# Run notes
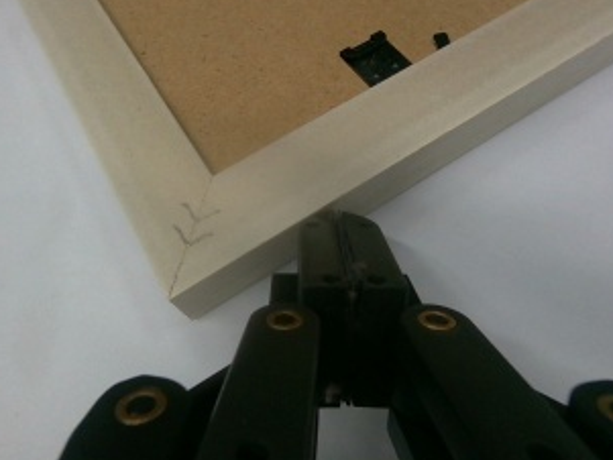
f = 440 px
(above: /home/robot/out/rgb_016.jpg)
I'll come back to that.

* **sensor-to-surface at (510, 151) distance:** 130 millimeters
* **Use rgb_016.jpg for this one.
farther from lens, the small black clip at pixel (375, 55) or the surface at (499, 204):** the small black clip at pixel (375, 55)
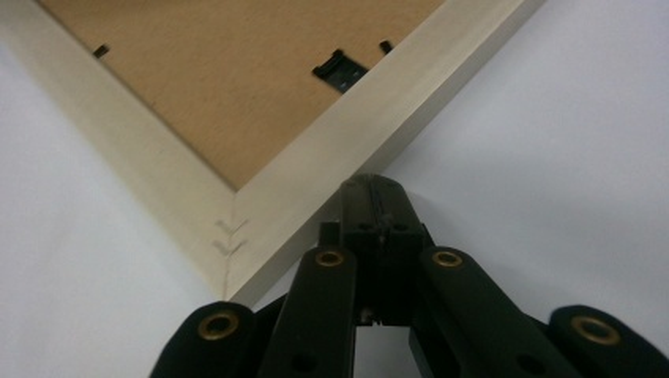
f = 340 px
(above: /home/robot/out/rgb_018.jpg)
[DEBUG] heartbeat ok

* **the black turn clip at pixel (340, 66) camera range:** 147 millimeters
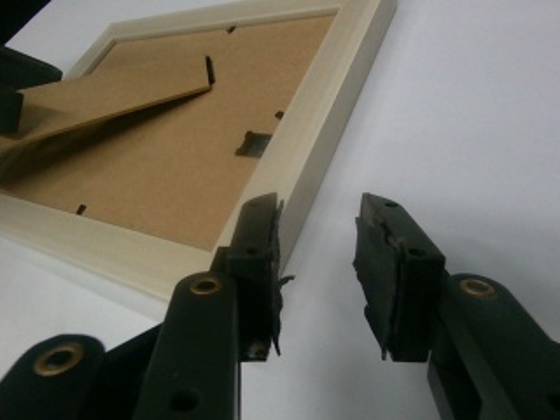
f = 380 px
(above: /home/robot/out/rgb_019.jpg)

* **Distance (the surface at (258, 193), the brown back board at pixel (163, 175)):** 66 millimeters
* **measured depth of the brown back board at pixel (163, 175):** 199 millimeters
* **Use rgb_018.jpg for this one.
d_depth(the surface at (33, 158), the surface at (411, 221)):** 68 millimeters
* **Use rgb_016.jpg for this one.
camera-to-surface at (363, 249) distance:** 87 millimeters
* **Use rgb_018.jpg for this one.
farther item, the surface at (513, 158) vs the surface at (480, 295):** the surface at (513, 158)
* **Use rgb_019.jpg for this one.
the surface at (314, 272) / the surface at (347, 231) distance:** 21 millimeters
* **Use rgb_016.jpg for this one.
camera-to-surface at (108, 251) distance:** 124 millimeters
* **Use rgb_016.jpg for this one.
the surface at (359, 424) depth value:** 83 millimeters
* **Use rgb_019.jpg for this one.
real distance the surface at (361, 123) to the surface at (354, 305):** 89 millimeters
